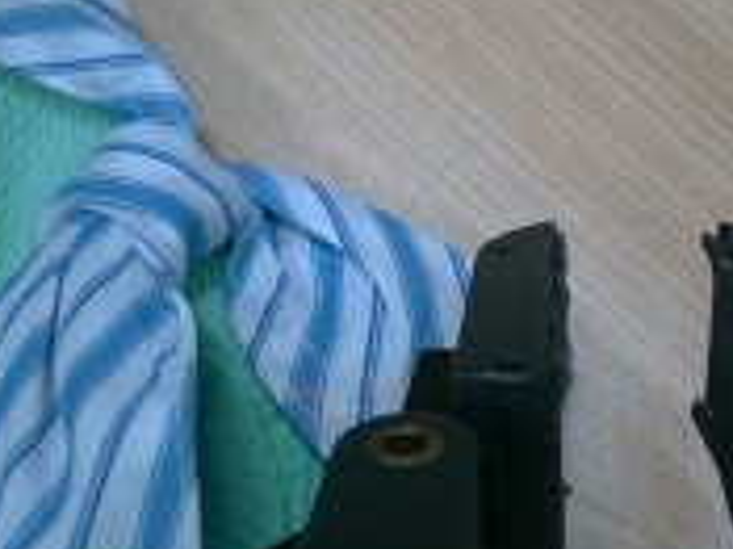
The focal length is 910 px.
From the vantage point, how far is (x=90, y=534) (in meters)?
0.092

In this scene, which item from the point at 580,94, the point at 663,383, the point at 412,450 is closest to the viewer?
the point at 412,450

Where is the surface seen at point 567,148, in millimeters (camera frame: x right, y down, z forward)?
(35, -22, 154)

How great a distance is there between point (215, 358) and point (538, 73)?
86 mm

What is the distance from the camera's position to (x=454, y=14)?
0.168 meters

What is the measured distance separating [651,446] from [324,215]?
0.060m

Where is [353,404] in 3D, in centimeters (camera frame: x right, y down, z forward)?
(-0.1, 1.4, 9.9)

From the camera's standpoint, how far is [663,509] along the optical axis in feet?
0.427

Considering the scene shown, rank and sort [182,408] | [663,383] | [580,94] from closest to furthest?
[182,408] < [663,383] < [580,94]

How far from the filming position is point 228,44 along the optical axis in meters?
0.173

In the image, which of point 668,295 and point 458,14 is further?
point 458,14

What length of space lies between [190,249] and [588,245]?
0.068 m

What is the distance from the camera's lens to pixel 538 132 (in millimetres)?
156

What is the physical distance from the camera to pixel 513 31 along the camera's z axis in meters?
0.164

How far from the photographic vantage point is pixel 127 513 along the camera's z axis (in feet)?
0.301

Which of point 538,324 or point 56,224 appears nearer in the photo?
point 538,324

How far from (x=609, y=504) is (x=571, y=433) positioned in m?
0.012

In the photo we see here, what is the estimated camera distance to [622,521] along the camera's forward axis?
5.14 inches

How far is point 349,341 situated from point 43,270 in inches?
1.32

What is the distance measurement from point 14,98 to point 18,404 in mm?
59

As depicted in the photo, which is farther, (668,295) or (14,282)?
(668,295)

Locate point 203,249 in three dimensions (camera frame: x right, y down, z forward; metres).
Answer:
(-0.018, -0.003, 0.111)

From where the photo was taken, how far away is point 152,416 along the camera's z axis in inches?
3.70
